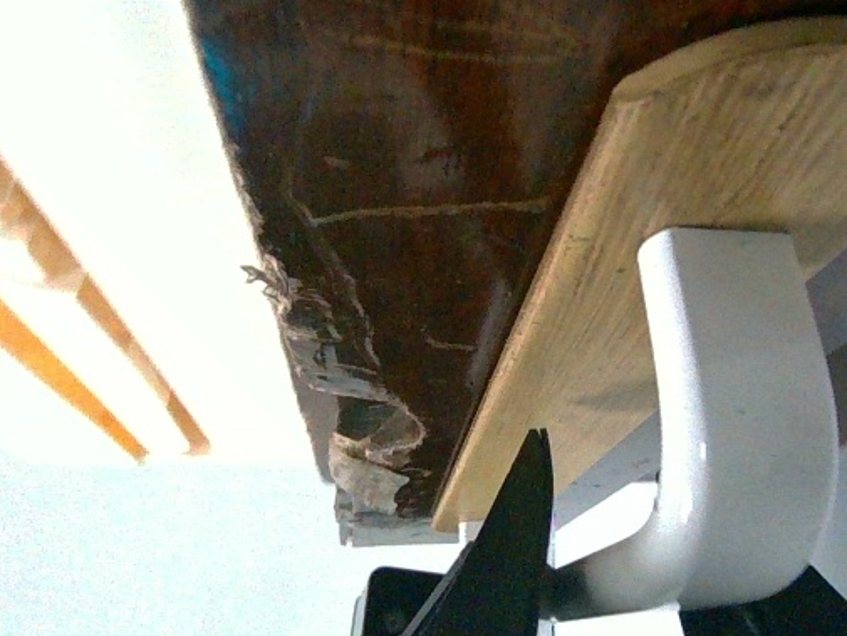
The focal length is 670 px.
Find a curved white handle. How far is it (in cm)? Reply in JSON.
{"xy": [732, 532], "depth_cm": 5.6}
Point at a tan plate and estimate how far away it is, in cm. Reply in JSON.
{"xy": [795, 126], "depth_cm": 5.1}
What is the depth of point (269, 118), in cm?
5.4
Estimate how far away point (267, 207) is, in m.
0.06
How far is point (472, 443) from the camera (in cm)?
11.9
